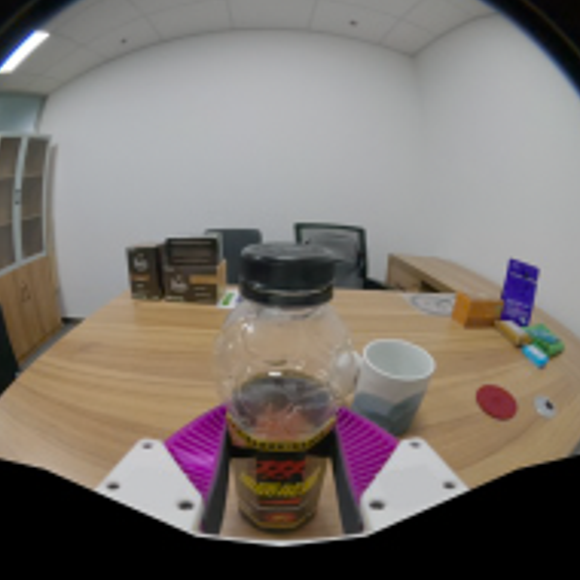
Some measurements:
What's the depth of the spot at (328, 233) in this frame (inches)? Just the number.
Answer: 57.0
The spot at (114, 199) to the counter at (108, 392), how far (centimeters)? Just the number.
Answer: 187.8
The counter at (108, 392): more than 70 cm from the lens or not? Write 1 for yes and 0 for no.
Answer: 0
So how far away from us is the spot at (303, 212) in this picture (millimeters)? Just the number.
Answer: 1770
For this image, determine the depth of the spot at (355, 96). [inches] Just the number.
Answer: 60.6
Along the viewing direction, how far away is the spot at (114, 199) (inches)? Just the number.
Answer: 63.3
